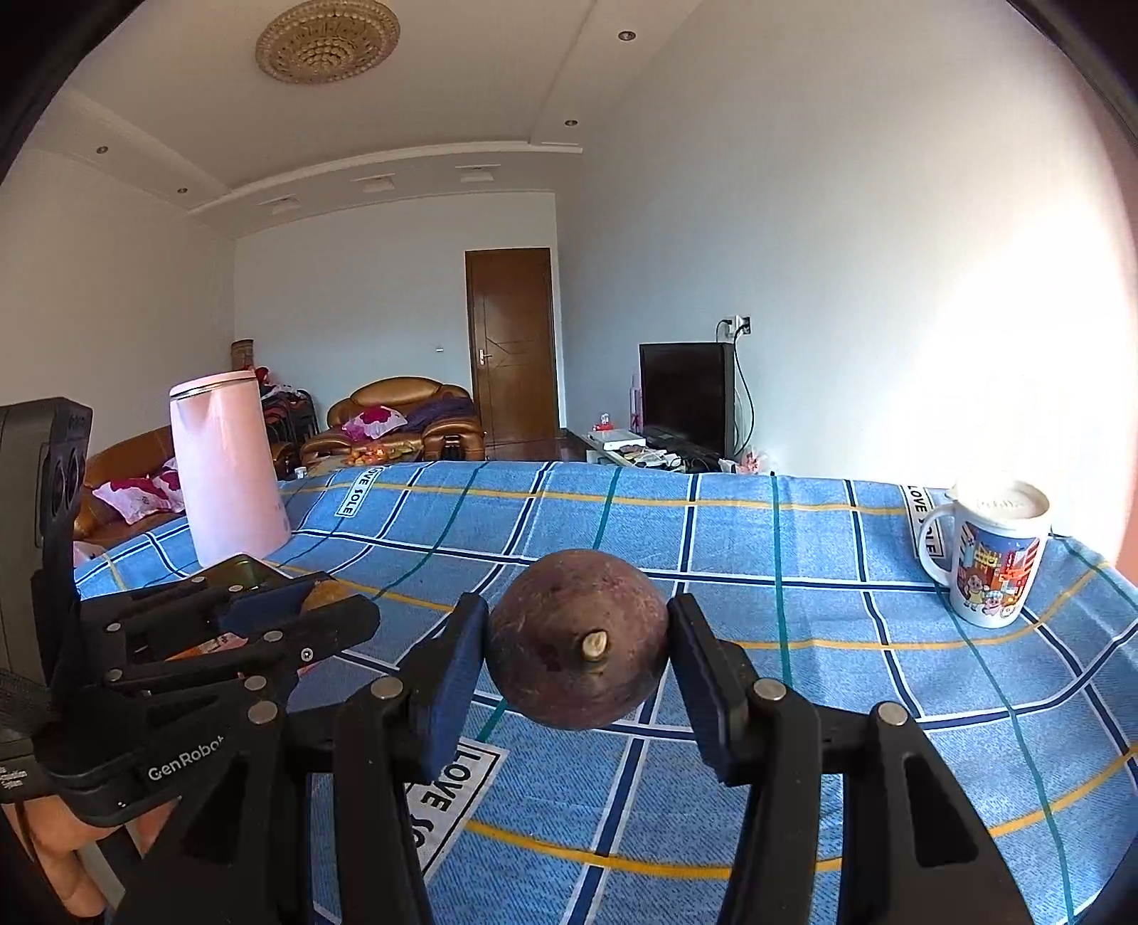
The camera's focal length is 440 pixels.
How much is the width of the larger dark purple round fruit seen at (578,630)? 1.8 inches
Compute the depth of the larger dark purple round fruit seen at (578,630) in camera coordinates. 3.8 inches
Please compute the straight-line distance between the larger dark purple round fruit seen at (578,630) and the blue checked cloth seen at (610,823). 4.8 inches
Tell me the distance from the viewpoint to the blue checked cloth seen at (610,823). 5.8 inches
